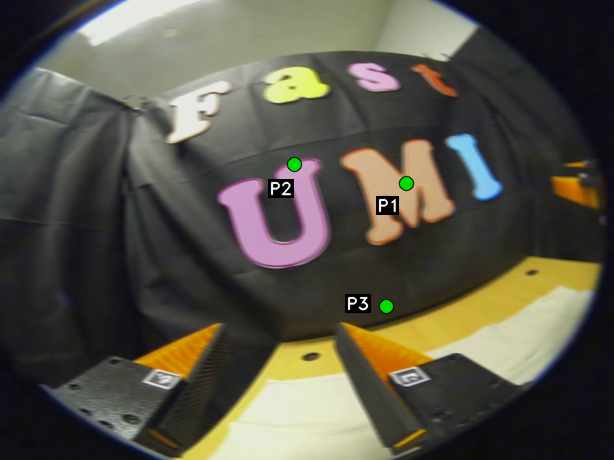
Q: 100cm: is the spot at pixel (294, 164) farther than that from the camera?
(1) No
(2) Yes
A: (1)
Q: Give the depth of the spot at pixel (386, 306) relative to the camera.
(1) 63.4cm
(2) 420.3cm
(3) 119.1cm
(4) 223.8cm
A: (1)
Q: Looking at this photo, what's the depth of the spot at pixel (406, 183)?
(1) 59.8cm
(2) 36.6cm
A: (1)
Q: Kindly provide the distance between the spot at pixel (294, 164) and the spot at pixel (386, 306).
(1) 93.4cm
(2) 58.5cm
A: (2)
